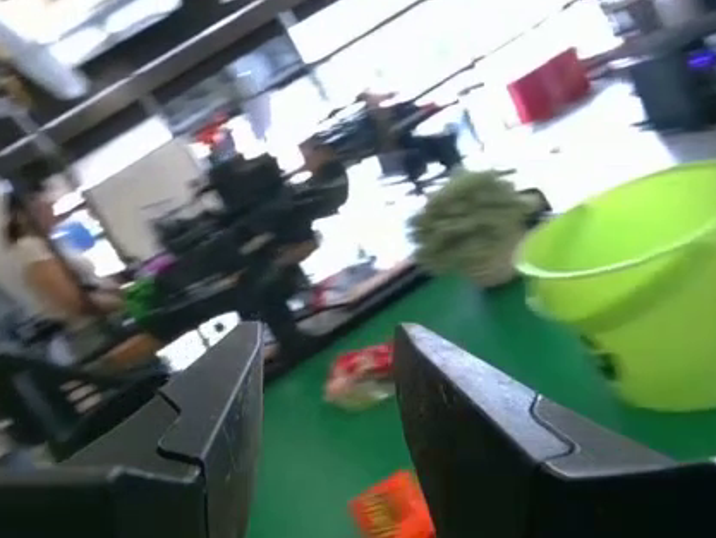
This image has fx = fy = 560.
how much to nudge the hand left or right for the lime green basket at (648, 269)
[a] 18.8 cm to the left
[b] 18.8 cm to the right
[b] 18.8 cm to the right
Along the approach vector, what's the offset from the TCP to the lime green basket at (648, 269)?
[a] 18.8 cm
[b] 7.7 cm
[c] 4.9 cm
[d] 12.0 cm
[a] 18.8 cm
